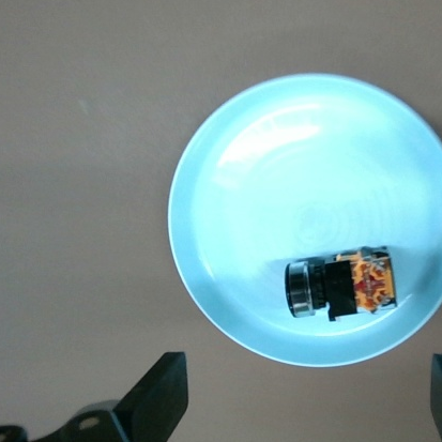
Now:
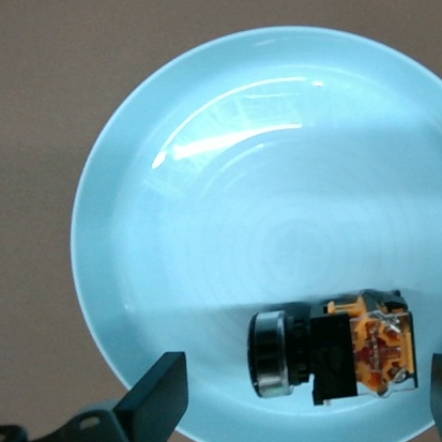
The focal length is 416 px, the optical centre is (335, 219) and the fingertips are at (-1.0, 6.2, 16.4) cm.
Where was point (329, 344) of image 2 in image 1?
[337, 279]
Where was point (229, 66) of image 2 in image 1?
[265, 101]
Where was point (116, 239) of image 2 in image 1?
[195, 219]
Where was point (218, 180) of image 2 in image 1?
[260, 175]
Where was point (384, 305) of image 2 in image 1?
[373, 253]
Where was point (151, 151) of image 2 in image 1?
[215, 159]
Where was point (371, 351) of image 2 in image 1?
[365, 284]
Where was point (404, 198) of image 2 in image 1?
[385, 183]
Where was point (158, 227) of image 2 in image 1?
[222, 209]
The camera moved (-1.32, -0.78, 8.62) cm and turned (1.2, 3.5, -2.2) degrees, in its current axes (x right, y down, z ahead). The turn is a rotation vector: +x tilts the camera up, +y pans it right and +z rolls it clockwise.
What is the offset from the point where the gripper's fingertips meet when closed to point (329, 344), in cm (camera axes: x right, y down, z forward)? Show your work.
Match in image 1: (337, 279)
Lens distortion: small
Without the rotation = (337, 279) rotated by (-1.2, -3.5, 2.2) degrees = (309, 288)
Disparity in y = 288 - 344 = -56 px
Pixels from centre = 288 - 219 = 69 px
Depth = (focal length · move down - pixels from centre · move ahead) / disparity = (416 · (-0.78) - 69 · 8.62) / (-56) = (-324.48 - 594.78) / (-56) = -919.26 / (-56) = 16.4 cm
Right of the camera = (x - centre x) · depth / focal length = (329 - 335) · 16.4 / 416 = -0.2 cm
Down from the camera = (y - centre y) · depth / focal length = (344 - 219) · 16.4 / 416 = 4.9 cm
From the fingertips = (right, down, depth) - fingertips = (-0.2, 4.9, 16.4) - (-1.0, 6.2, 16.4) = (0.8, -1.3, 0.0) cm
Would the fingertips close on that exact spot? maybe
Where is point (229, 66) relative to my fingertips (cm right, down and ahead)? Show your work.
Match in image 1: (265, 101)
Lens distortion: small
Without the rotation = (265, 101) rotated by (-1.2, -3.5, 2.2) degrees = (244, 106)
Disparity in y = 106 - 66 = 40 px
Pixels from centre = 106 - 219 = -113 px
Depth = (focal length · move down - pixels from centre · move ahead) / disparity = (416 · (-0.78) - (-113) · 8.62) / 40 = (-324.48 - (-974.06)) / 40 = 649.58 / 40 = 16.2 cm
Right of the camera = (x - centre x) · depth / focal length = (229 - 335) · 16.2 / 416 = -4.1 cm
Down from the camera = (y - centre y) · depth / focal length = (66 - 219) · 16.2 / 416 = -6.0 cm
From the fingertips = (right, down, depth) - fingertips = (-4.1, -6.0, 16.2) - (-1.0, 6.2, 16.4) = (-3.1, -12.2, -0.2) cm
Would the fingertips close on that exact spot? no
